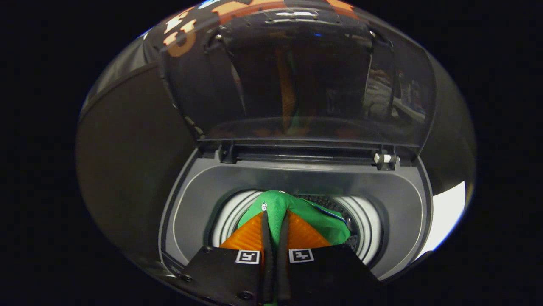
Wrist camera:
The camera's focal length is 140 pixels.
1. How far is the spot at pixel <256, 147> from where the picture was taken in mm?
From the look of it, the spot at pixel <256, 147> is 197mm from the camera.
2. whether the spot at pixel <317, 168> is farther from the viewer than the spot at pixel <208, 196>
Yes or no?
No.
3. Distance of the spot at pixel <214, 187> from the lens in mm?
Measured from the camera, the spot at pixel <214, 187> is 205mm away.
